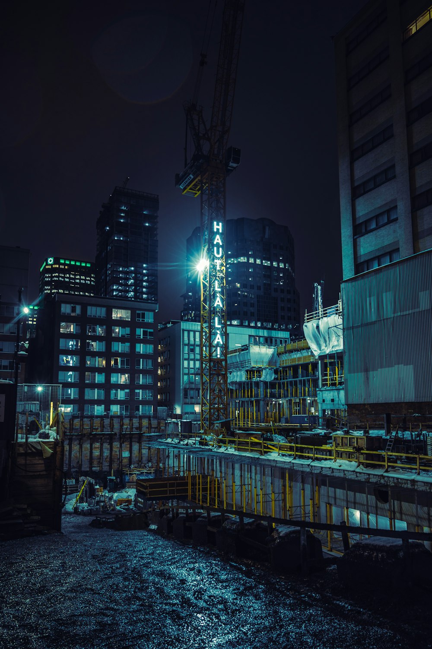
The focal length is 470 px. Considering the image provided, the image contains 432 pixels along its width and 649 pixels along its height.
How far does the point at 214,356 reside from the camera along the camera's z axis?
58.7 meters

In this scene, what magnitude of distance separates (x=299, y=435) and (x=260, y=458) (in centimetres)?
403

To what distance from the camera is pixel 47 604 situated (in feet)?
27.5

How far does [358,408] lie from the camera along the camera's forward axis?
3716 centimetres

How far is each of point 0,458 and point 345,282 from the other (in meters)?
29.6

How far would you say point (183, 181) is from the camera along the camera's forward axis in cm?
6888

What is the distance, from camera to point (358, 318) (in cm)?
3759

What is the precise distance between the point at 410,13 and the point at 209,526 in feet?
138

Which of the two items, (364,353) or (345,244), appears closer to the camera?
(364,353)

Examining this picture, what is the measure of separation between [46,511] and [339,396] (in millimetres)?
32011

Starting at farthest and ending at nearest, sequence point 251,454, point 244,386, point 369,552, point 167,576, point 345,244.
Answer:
1. point 244,386
2. point 345,244
3. point 251,454
4. point 167,576
5. point 369,552

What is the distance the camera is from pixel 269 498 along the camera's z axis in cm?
2645

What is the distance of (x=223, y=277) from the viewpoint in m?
59.9

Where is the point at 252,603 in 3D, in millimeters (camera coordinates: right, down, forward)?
(615, 4712, 7879)

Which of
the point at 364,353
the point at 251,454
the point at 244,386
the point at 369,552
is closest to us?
the point at 369,552

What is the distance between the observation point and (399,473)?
19.3 metres

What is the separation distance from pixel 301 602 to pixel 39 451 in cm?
2291

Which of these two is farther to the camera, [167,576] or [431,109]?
[431,109]

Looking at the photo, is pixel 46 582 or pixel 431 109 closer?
pixel 46 582

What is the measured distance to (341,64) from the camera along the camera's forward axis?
45.6 m

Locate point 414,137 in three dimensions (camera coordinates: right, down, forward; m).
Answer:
(15.60, -14.64, 36.66)

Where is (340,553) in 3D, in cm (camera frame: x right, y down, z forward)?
(479, 882, 1797)

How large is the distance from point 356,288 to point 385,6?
80.2 ft
